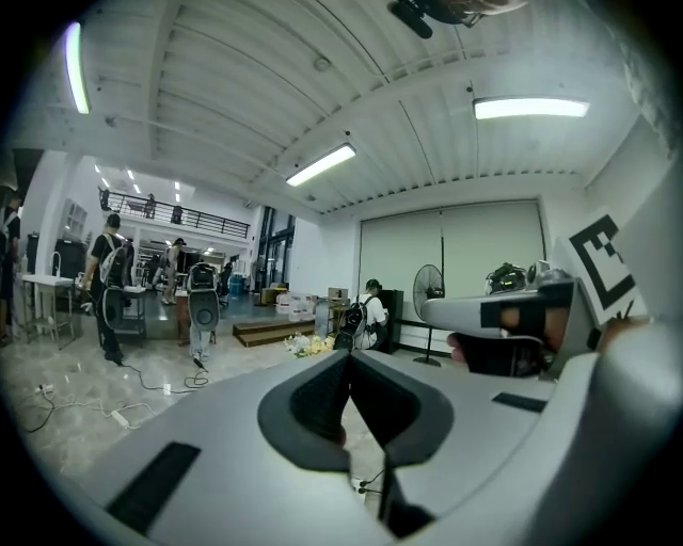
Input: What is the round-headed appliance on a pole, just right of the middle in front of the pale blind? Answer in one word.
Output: Fan
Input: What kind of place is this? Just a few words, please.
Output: A large indoor workshop or lab space
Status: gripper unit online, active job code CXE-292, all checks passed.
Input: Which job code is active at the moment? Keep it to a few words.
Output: Job code CXE-292
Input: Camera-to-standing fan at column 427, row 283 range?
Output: ~2.07 metres.
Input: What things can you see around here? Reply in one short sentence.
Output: I can see several people, a standing fan, ceiling lights, cables on the floor, wooden steps and an upper balcony with a railing.
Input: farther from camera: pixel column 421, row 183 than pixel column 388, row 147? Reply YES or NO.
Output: YES.
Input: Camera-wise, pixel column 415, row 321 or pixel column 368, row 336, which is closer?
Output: Pixel column 368, row 336.
